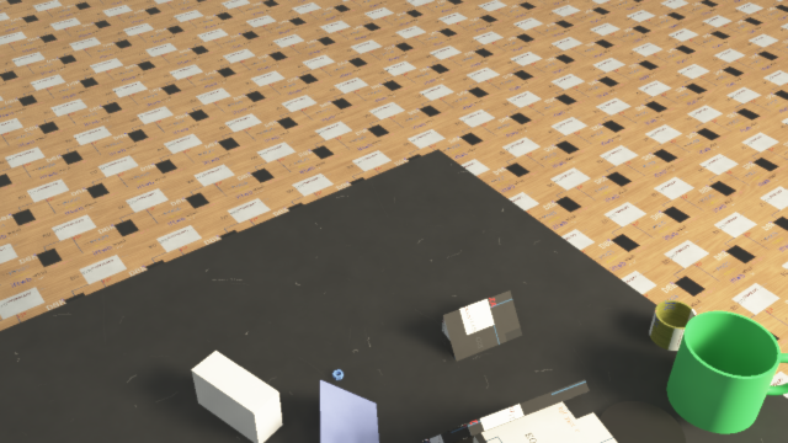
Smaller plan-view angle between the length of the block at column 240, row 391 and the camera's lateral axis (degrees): 38
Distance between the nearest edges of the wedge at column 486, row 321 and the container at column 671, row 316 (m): 0.145
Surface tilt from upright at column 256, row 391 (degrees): 90
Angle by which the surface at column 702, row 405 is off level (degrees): 90
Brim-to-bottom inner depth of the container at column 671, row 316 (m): 0.026
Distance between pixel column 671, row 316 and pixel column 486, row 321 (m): 0.216
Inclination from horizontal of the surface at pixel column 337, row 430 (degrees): 37
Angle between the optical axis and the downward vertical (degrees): 52
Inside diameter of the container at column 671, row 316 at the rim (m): 0.041
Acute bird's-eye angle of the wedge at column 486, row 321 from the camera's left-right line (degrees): 27
